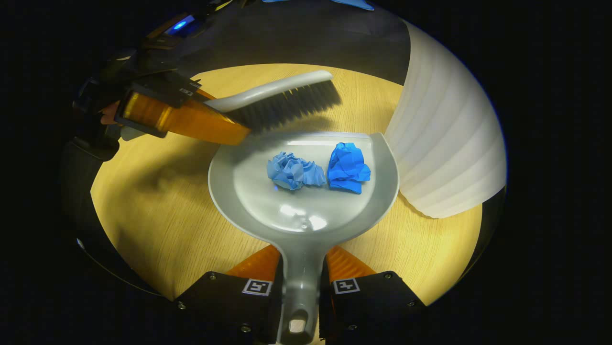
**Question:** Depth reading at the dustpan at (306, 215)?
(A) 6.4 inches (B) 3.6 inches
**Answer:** A

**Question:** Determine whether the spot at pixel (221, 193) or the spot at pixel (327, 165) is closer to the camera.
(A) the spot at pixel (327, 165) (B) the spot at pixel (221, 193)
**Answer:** B

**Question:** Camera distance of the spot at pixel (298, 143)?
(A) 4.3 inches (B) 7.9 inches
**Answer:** B

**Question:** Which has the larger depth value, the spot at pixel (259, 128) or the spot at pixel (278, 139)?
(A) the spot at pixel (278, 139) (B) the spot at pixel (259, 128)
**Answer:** A

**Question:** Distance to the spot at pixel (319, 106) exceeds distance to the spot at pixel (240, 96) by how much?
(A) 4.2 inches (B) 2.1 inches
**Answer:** B

